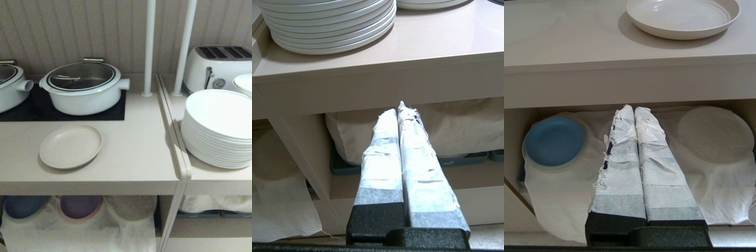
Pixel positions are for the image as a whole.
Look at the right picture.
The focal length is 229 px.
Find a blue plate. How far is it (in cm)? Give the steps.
Location: (554, 140)
Endpoints: (533, 160), (577, 123)
Size in the image = √((577 - 533)² + (160 - 123)²) = 57 px
Actual size ≈ 19.8 cm
Depth = focal length · actual size / size in the image = 229 · 19.8 / 57 = 79.5 cm
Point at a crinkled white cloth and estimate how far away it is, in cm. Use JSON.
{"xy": [565, 189], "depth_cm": 71.0}
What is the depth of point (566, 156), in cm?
75.4
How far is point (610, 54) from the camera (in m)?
0.362
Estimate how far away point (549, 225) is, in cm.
70.5
